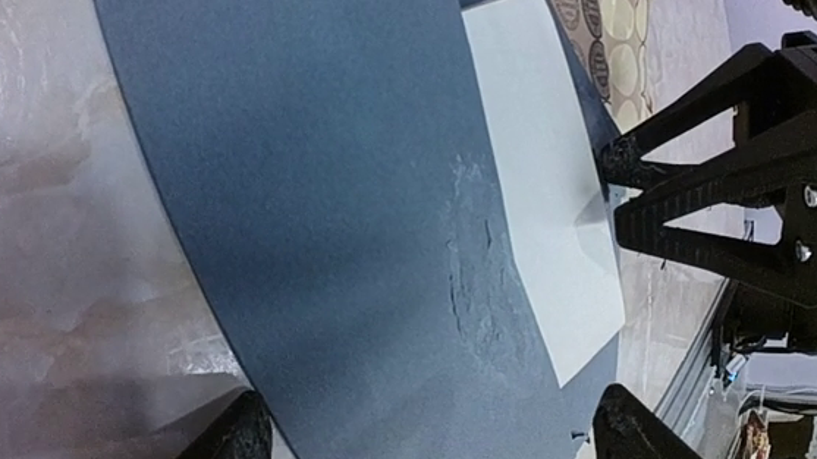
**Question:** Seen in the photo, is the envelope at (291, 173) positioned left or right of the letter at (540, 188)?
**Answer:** left

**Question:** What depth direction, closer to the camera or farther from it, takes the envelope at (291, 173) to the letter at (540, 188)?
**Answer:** farther

